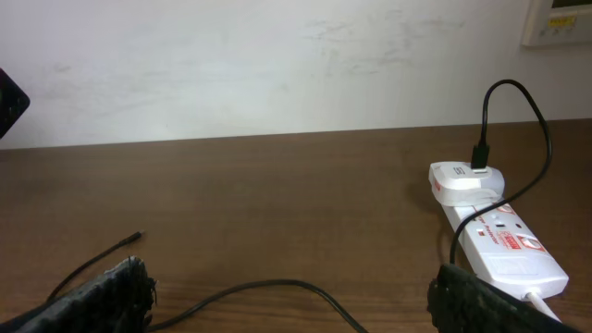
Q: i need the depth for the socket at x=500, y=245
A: 0.281 m
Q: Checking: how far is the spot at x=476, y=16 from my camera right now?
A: 0.505 m
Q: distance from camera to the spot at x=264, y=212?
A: 0.408 m
